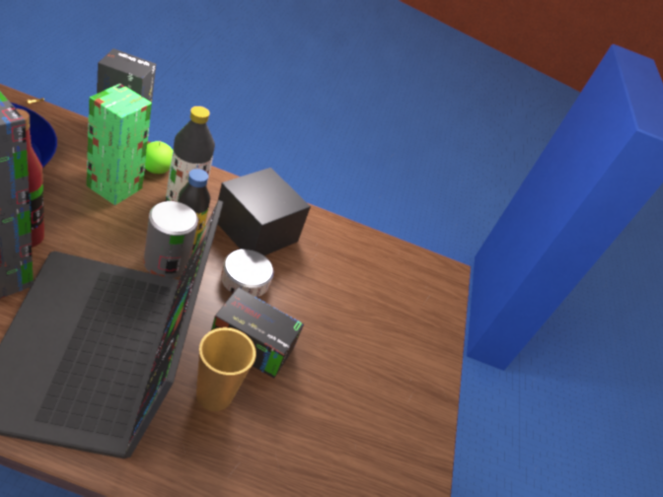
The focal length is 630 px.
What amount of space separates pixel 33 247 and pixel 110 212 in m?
0.148

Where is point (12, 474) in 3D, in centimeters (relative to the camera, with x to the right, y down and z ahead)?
(-68.5, 48.6, 132.8)

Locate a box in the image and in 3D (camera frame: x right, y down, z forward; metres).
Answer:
(261, 329), at (-0.103, 0.120, 0.918)

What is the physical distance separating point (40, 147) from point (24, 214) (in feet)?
1.174

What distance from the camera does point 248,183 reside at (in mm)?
1101

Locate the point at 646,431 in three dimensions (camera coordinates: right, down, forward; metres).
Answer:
(0.977, 0.568, 1.961)

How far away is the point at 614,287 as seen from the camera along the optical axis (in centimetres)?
244.5

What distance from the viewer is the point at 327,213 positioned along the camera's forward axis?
1.252 metres

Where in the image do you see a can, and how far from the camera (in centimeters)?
[247,272], 102.9 centimeters

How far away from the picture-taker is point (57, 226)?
102.6 cm

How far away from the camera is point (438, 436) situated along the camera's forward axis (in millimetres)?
956

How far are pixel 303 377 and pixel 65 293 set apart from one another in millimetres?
378

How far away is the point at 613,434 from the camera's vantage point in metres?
1.912

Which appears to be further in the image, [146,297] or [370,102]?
[370,102]

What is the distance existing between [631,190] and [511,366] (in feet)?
2.403

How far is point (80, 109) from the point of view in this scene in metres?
2.257

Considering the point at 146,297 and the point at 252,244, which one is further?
the point at 252,244

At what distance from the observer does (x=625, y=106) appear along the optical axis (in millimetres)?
1493
